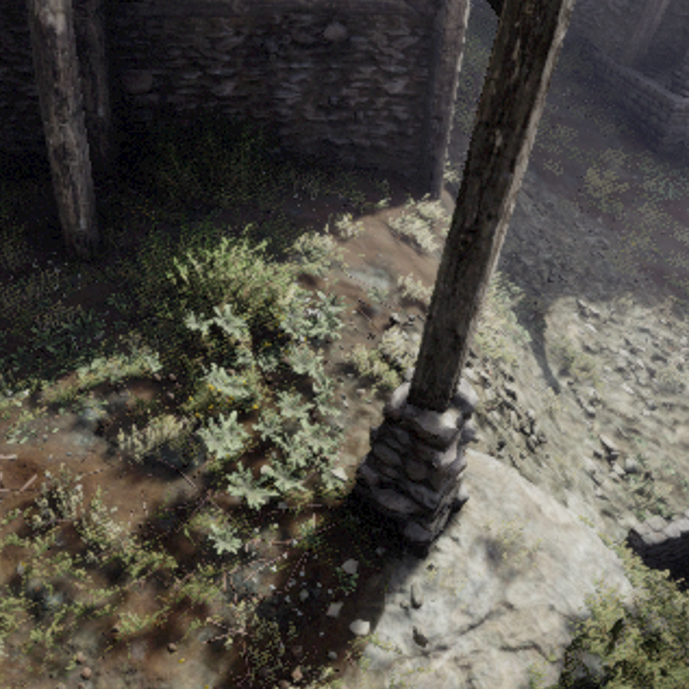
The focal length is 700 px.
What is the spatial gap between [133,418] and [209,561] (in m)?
1.57

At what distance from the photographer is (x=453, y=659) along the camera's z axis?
514 cm

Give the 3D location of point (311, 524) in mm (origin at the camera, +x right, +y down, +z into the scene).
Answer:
(-276, 1401, 5572)

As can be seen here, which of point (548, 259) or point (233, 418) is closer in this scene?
point (233, 418)

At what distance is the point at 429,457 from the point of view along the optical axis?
5.19 meters

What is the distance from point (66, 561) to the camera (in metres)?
4.95

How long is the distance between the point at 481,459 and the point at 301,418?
1.72 m

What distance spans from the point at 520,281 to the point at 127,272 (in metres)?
6.98

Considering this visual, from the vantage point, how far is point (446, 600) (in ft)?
17.9

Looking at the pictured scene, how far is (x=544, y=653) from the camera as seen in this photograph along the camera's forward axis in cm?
524

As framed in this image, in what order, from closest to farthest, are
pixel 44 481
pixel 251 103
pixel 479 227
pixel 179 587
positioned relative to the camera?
1. pixel 479 227
2. pixel 179 587
3. pixel 44 481
4. pixel 251 103

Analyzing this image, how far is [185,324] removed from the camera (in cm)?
672

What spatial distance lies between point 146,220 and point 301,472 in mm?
4355

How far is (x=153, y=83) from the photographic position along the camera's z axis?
902 cm

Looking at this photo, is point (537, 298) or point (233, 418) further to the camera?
point (537, 298)

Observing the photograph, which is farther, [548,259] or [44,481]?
[548,259]

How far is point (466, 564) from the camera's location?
18.8 feet

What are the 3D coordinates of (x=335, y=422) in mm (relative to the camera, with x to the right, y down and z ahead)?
(-100, 691, 6382)

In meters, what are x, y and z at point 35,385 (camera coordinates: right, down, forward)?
(-2.85, 0.37, 6.27)

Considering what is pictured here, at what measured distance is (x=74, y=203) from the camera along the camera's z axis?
293 inches

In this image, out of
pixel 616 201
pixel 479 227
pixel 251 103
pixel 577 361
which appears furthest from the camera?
pixel 616 201

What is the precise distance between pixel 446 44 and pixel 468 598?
24.0 feet

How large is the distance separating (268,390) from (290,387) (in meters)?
0.30
